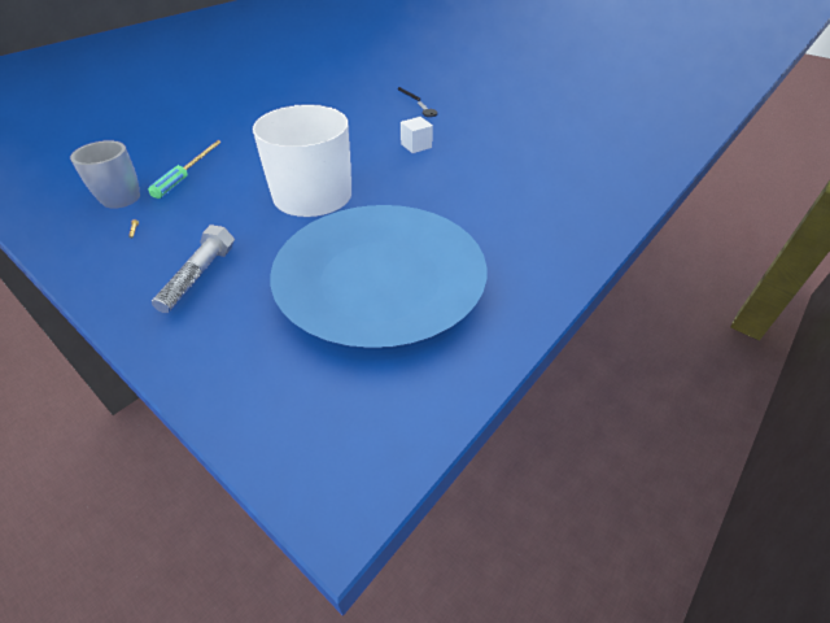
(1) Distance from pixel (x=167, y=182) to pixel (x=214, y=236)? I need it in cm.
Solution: 14.2 cm
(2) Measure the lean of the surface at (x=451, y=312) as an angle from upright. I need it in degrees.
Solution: 70°
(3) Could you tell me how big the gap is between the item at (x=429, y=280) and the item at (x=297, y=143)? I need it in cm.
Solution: 2.8 cm
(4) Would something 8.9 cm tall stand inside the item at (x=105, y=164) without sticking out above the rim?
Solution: no
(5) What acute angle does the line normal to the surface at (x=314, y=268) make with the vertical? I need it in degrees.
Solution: 23°
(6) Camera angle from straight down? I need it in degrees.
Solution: 44°
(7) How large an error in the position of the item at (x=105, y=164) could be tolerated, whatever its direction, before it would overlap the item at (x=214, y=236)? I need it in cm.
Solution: 12.3 cm
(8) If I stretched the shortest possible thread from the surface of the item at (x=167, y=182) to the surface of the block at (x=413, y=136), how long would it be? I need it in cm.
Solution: 22.5 cm
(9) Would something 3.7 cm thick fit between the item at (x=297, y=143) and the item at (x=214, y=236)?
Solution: yes
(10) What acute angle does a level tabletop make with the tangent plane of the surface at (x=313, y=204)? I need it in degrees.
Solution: 87°
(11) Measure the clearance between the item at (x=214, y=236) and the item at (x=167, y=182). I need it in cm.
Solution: 10.9 cm
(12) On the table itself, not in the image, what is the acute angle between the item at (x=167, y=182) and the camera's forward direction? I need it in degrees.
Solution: 17°
